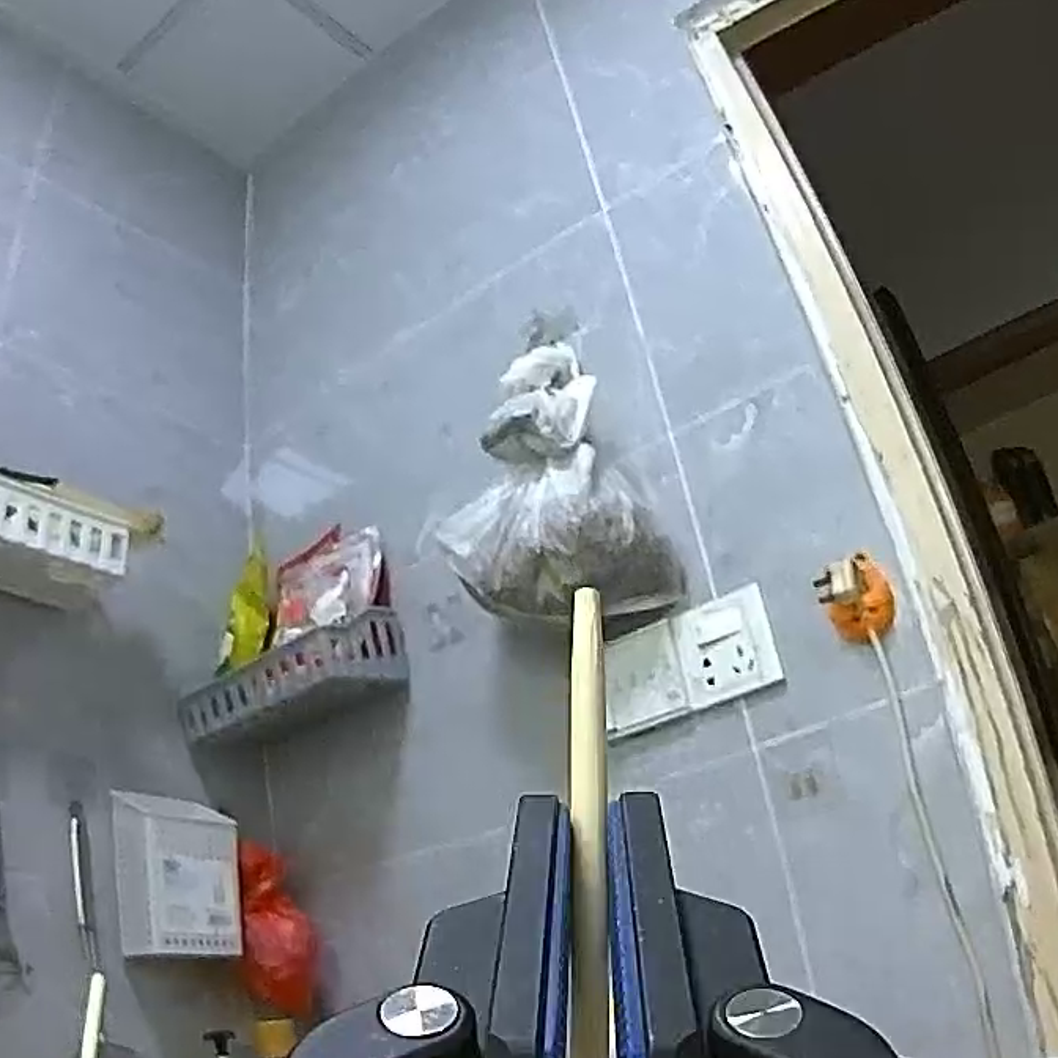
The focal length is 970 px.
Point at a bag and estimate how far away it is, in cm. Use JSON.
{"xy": [561, 523], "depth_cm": 80.9}
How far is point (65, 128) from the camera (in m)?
1.149
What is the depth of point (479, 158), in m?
1.147
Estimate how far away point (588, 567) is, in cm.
80.2
